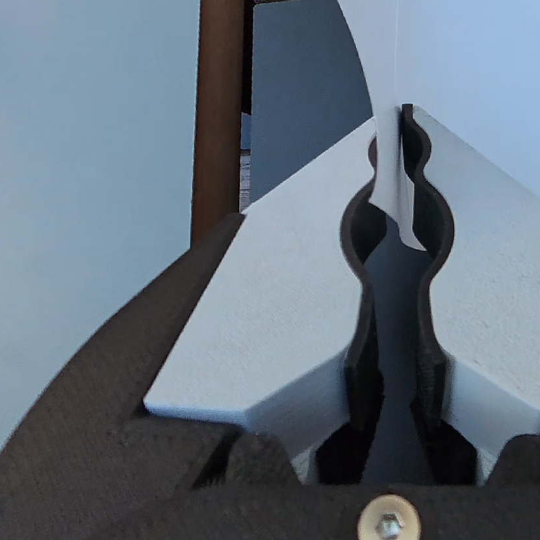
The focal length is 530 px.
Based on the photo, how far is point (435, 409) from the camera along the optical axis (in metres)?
0.079

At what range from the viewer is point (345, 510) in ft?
0.187

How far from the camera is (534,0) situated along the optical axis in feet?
0.440

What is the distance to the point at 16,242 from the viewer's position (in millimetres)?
217

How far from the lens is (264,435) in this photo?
6.8cm

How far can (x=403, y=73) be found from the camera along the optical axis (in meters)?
0.151

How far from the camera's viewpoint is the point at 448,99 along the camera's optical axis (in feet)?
0.483

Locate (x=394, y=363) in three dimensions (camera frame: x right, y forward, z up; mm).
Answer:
(38, 160, -26)

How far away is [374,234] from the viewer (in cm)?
10.7

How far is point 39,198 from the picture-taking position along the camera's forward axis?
0.699ft
